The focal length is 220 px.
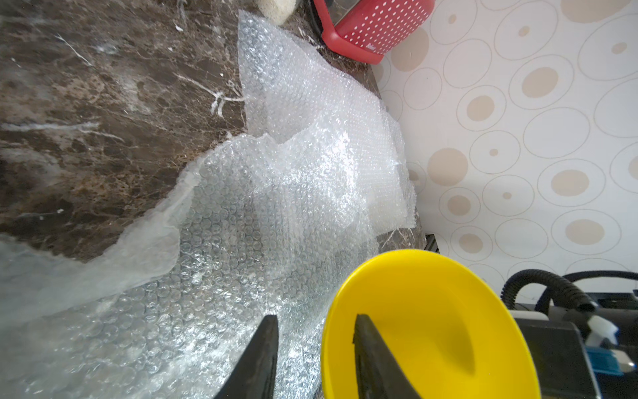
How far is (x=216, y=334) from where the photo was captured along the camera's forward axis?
20.8cm

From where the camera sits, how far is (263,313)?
0.246 m

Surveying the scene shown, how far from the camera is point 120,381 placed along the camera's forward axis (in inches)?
6.22

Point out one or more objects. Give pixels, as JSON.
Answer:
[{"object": "glass", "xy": [431, 311]}]

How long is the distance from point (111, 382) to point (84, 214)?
0.112m

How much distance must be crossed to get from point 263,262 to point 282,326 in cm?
7.3

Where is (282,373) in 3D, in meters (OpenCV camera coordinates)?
(-0.037, 0.181, 0.247)

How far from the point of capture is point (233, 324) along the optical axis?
0.221 metres

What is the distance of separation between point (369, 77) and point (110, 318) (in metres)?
0.668

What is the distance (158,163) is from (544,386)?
0.295m

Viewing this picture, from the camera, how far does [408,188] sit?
23.79 inches

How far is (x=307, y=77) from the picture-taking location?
14.27 inches

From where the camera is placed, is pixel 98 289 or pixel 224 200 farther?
pixel 224 200

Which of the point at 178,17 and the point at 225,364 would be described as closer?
the point at 225,364

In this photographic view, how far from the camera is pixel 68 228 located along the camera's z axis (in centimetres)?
15.7

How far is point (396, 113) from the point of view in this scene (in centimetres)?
70.1

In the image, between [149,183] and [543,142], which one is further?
[543,142]

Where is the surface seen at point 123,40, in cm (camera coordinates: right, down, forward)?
(-17.8, -13.7, 20.6)
